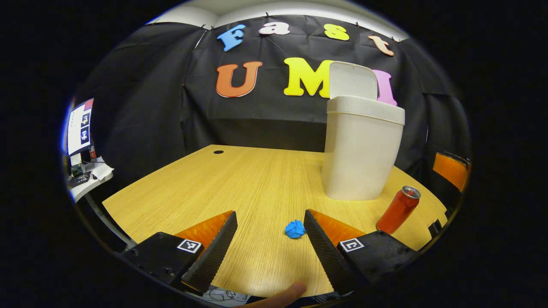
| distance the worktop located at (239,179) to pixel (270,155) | 0.251 metres |
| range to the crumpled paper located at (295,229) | 0.203 metres |
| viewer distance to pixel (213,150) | 0.654 metres |
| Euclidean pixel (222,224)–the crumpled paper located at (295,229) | 0.146 metres |
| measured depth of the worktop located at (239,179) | 0.400 metres |
